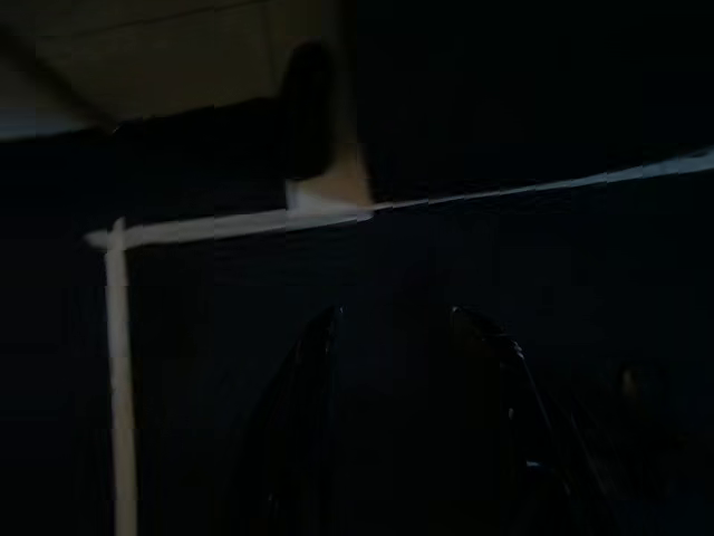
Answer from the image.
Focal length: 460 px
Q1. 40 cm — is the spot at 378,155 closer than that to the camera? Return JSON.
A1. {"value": false}

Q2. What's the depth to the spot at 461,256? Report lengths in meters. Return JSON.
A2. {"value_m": 0.490}

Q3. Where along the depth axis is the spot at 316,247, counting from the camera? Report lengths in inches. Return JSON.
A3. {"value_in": 20.0}

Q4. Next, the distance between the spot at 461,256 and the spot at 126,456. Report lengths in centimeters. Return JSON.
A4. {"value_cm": 42.7}

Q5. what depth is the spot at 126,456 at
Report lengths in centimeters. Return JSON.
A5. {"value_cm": 49.6}

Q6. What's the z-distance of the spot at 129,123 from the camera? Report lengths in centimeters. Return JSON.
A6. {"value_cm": 55.5}

